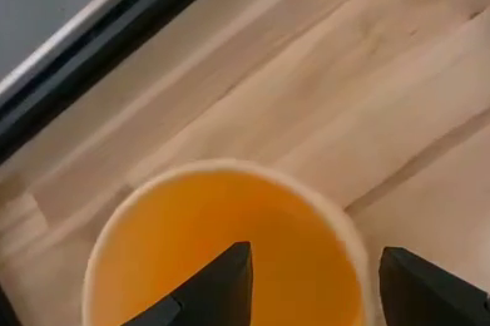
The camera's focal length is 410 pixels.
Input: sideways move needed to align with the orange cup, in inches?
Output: Around 0.4 inches right.
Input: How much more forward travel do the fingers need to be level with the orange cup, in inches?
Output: Estimated 3.1 inches.
